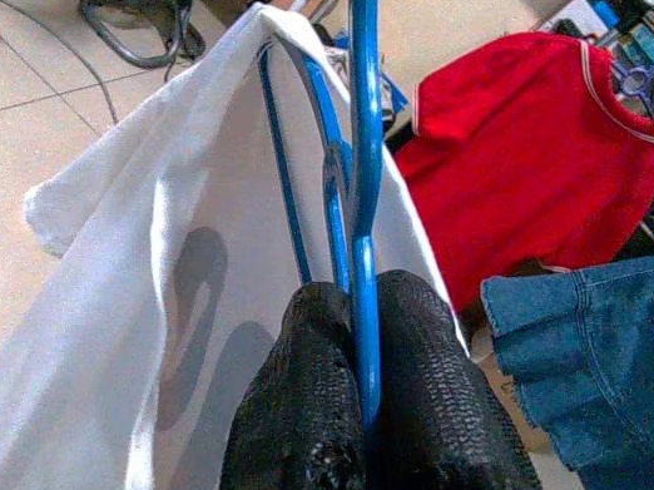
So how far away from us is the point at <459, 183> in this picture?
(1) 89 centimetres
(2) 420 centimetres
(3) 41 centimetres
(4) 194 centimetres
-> 1
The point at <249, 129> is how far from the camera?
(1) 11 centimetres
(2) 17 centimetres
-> 2
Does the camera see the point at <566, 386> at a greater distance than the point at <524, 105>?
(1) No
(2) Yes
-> 1
